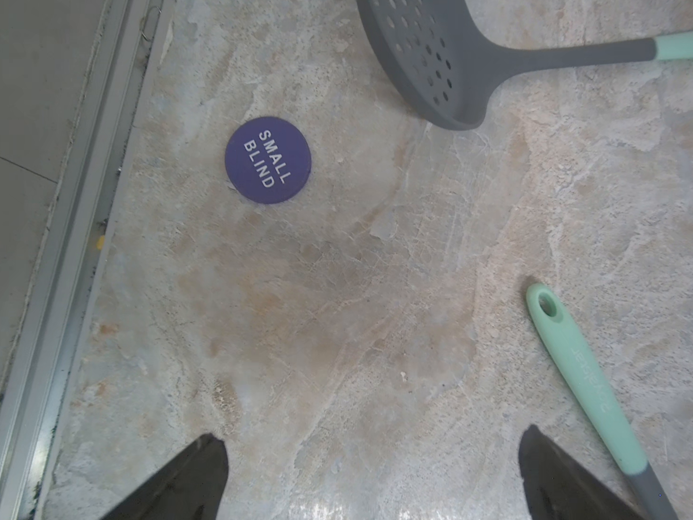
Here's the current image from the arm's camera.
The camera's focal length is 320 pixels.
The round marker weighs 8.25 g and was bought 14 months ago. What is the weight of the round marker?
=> 8.25 g
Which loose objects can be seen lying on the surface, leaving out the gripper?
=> A round marker, a slotted utensil, and another utensil's handle
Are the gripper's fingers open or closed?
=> The gripper is open, with its two fingers spread well apart.
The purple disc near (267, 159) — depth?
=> 7 in or so.
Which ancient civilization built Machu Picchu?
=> The Inca
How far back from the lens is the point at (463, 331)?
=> I'd estimate 7 in.
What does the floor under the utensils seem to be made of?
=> It seems to be made of stone or stone-look tile.
